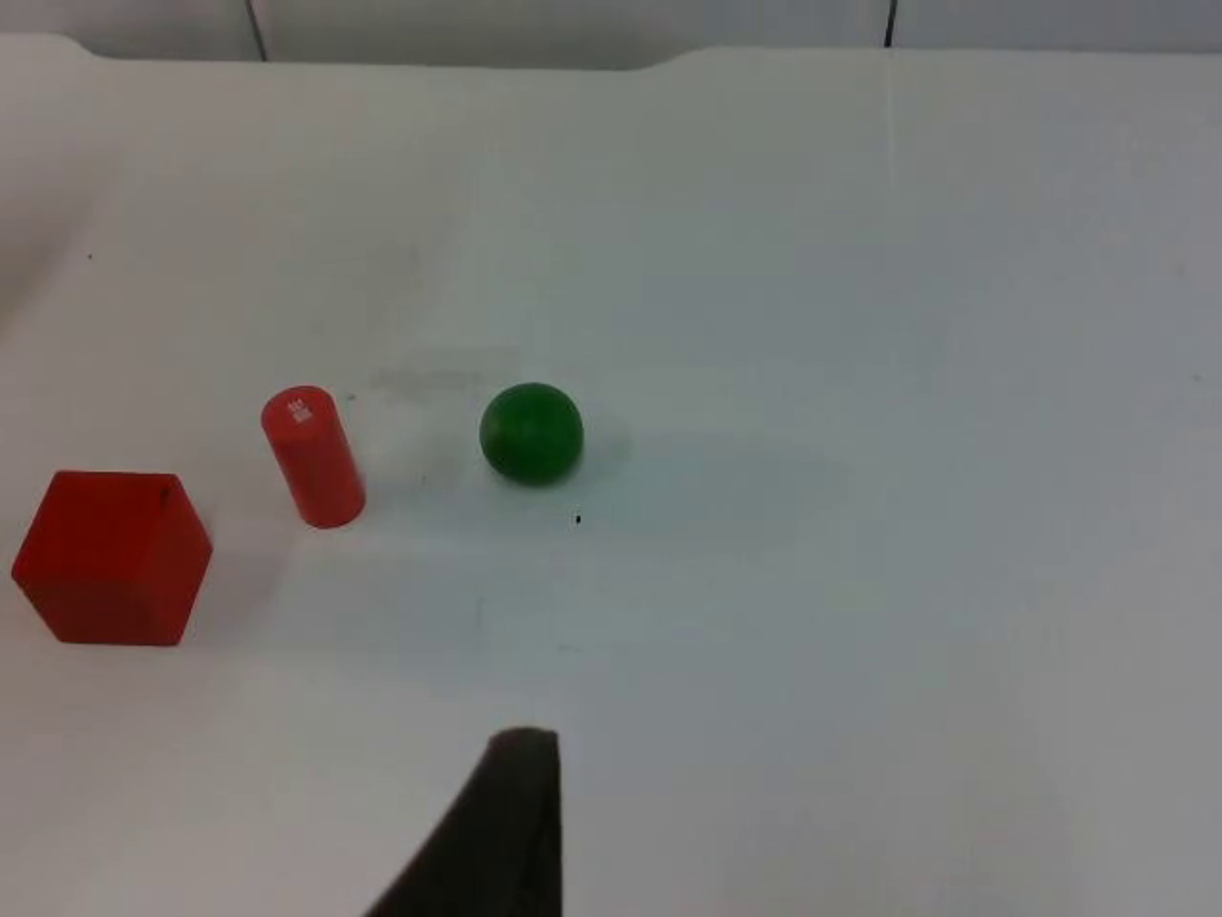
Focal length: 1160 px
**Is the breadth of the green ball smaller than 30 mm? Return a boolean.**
false

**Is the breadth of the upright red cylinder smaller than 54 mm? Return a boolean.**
true

